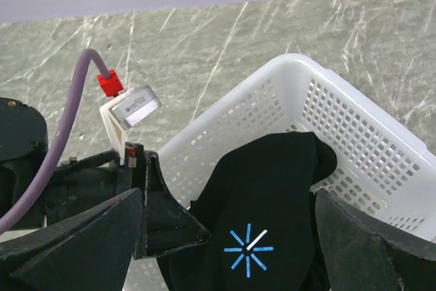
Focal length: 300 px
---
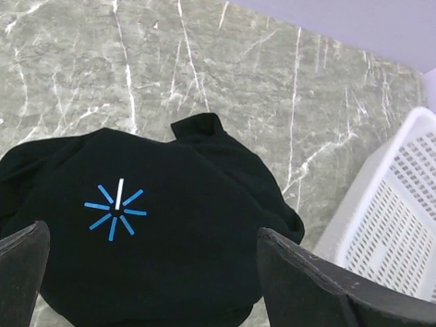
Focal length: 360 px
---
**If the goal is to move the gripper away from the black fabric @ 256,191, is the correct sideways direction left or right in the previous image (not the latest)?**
left

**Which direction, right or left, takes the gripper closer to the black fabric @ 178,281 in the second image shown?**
right

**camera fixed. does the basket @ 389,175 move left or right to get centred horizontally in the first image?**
left

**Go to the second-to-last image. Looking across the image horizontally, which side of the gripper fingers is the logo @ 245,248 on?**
right

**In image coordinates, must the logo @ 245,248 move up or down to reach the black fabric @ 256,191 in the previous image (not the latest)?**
up

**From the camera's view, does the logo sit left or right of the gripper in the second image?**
left

